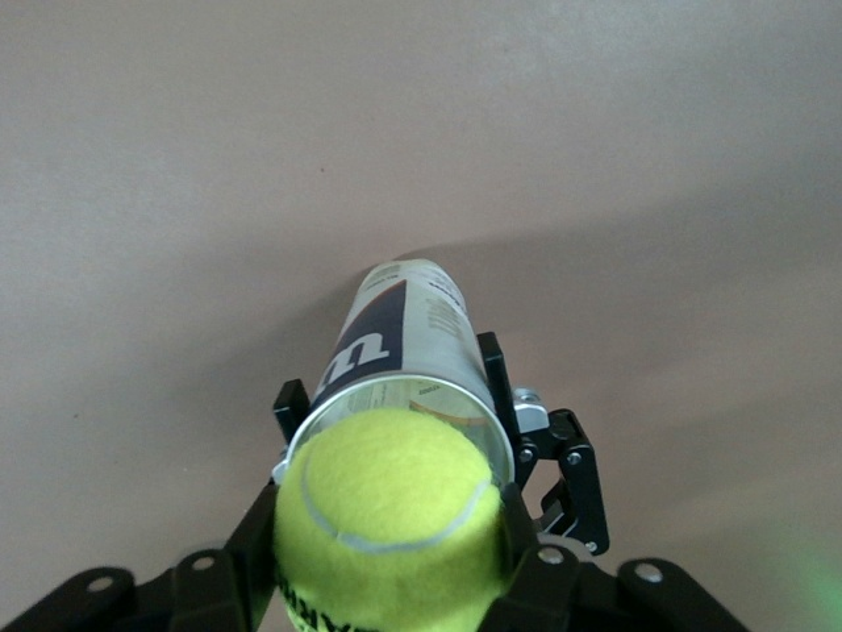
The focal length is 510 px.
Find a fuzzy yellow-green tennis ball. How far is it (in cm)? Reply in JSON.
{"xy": [387, 512], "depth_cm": 12.0}
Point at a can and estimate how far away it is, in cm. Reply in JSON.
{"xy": [408, 349], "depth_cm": 18.4}
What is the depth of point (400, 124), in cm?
32.7
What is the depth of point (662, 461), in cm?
41.7
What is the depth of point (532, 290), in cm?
36.5
